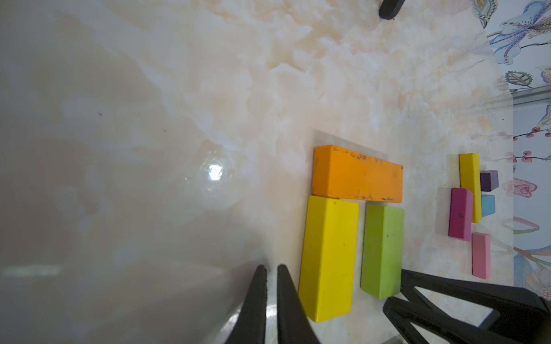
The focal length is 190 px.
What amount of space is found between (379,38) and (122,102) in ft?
0.631

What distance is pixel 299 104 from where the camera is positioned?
0.115 meters

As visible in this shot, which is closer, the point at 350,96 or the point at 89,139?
the point at 89,139

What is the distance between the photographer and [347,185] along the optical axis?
115mm

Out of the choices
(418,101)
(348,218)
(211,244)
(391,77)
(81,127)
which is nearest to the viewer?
(81,127)

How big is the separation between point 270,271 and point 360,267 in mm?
82

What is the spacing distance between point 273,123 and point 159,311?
0.092 m

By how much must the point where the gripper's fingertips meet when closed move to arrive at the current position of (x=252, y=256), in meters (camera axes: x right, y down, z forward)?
(-0.010, -0.009, 0.001)

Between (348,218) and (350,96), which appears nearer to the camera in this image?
(348,218)

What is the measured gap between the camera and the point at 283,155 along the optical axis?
108 mm

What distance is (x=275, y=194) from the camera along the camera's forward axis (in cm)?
10.4

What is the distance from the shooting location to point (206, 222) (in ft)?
0.276

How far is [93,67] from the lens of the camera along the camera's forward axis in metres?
0.065

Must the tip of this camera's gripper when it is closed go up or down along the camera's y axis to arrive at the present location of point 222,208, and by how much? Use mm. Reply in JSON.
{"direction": "up", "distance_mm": 33}

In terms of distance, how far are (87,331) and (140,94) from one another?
0.078 meters

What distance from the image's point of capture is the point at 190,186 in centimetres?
8.1

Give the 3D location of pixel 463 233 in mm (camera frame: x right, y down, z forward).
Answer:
(234, 75, 236)

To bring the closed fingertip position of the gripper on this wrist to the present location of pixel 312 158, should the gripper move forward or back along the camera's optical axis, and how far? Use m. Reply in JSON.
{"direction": "forward", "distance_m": 0.024}

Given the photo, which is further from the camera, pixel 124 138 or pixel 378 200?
pixel 378 200

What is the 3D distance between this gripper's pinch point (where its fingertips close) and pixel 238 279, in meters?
0.017

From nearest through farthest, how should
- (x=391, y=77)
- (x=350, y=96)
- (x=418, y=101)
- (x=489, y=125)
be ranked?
(x=350, y=96) → (x=391, y=77) → (x=418, y=101) → (x=489, y=125)

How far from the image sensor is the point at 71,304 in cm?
6.1

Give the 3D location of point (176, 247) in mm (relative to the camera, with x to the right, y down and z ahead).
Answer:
(-39, 30, 78)

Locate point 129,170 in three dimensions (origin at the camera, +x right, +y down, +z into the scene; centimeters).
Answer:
(-5.2, 0.1, 7.0)

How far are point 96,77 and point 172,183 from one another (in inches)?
1.64

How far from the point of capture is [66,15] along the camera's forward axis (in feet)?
0.203
